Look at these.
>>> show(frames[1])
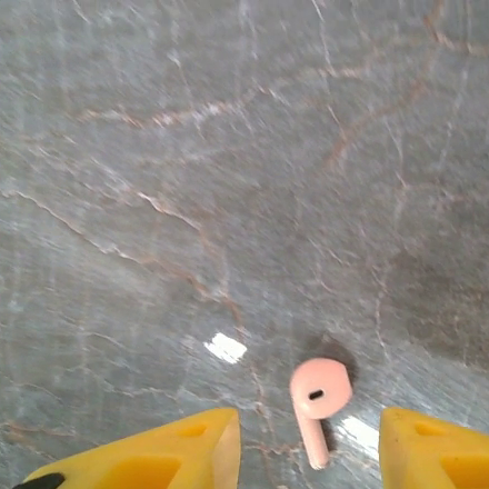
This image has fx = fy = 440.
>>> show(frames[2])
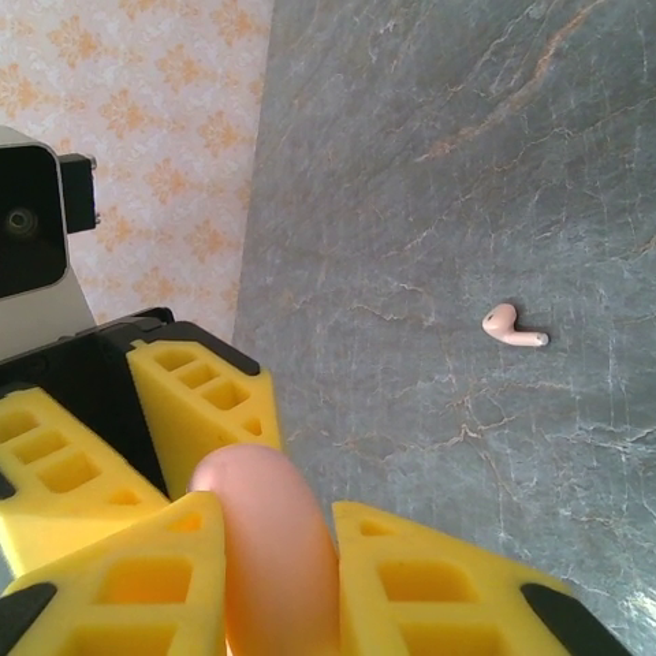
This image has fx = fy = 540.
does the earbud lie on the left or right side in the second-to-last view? right
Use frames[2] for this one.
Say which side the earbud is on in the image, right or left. right
